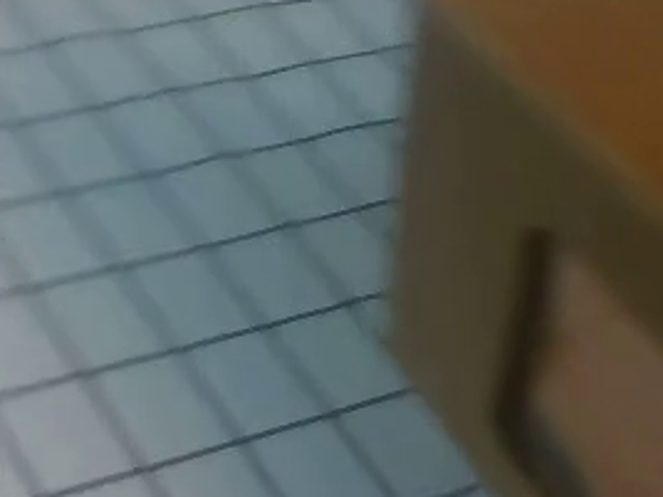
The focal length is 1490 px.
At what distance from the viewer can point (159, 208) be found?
0.622 metres

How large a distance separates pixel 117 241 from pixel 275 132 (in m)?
0.111

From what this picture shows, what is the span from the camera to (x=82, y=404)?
530mm

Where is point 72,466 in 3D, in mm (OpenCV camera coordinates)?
(-89, 75, 509)

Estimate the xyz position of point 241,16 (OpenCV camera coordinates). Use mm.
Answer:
(-45, -114, 743)

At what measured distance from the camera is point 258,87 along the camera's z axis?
70.2cm

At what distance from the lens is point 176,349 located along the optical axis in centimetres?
56.3

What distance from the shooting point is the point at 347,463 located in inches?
21.22

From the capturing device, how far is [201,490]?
513 millimetres

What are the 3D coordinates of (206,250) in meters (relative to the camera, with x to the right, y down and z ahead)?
(-0.051, 0.001, 0.608)

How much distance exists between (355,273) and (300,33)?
0.567 feet

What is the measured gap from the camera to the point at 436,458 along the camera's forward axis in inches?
21.68

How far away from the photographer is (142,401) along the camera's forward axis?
0.538 metres

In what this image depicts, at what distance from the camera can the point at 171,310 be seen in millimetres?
577

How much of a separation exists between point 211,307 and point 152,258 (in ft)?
0.115
